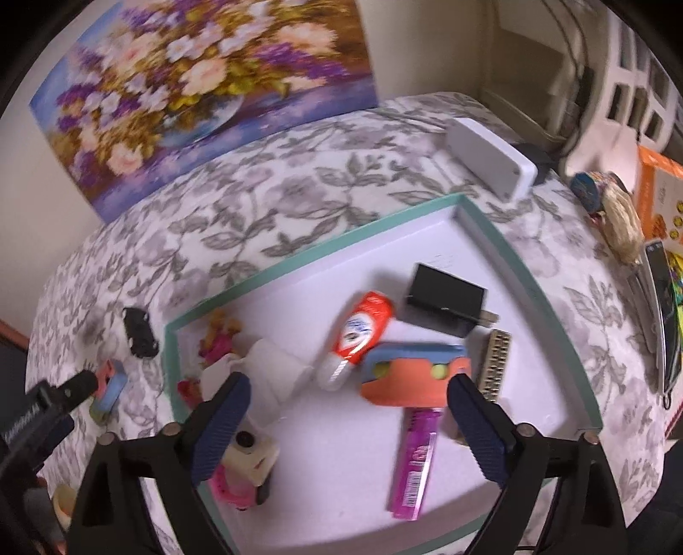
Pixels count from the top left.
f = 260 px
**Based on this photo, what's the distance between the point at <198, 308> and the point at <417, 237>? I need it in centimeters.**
Roughly 20.0 cm

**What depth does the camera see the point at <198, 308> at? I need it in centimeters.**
Roughly 19.8 cm

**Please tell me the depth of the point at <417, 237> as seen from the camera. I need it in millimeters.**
Roughly 223 mm

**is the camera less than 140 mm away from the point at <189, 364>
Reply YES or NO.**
NO

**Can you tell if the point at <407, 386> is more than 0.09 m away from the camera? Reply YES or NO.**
YES

